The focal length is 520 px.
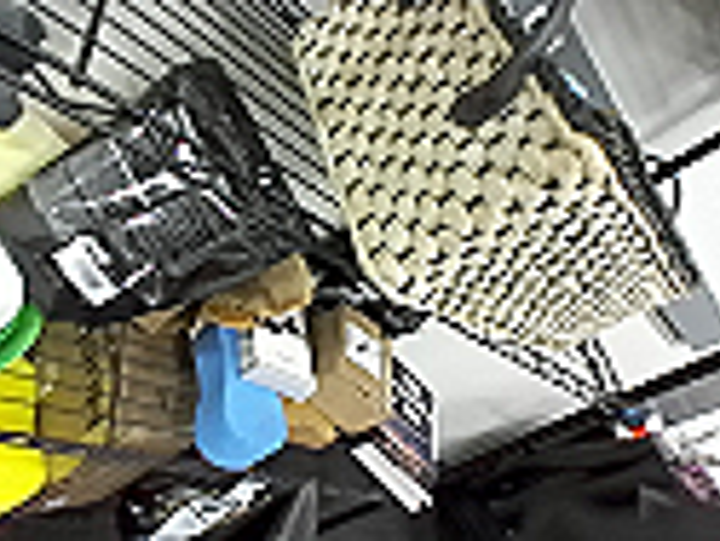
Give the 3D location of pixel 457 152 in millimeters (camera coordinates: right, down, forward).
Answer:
(63, -76, 331)

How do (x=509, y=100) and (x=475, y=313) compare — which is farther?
(x=475, y=313)

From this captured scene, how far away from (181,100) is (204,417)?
39.2 centimetres

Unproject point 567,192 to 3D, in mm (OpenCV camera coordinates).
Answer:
(121, -45, 297)

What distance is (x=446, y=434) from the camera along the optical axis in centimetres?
186.3

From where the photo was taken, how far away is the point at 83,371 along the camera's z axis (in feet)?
2.50

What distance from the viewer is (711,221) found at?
1.06 metres

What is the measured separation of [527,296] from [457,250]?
0.398ft

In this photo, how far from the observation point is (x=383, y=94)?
1.259 ft

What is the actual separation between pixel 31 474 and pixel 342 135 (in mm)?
696

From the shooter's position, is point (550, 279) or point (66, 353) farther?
point (66, 353)

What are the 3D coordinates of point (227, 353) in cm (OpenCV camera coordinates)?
(-18.4, 11.7, 72.7)

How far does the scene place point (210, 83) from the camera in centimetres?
55.8

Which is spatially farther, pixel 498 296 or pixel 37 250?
pixel 37 250

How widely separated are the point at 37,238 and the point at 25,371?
39.4cm

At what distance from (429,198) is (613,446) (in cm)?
150.6

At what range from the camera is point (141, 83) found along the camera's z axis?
2.235ft

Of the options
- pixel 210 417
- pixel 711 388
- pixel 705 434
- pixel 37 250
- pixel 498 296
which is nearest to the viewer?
pixel 498 296

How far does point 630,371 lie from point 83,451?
62.29 inches

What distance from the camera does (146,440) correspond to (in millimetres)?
723

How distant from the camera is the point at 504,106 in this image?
31.6cm

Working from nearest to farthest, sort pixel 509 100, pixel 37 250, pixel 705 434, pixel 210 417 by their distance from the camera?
pixel 509 100 < pixel 37 250 < pixel 210 417 < pixel 705 434

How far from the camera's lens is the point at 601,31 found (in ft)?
2.33
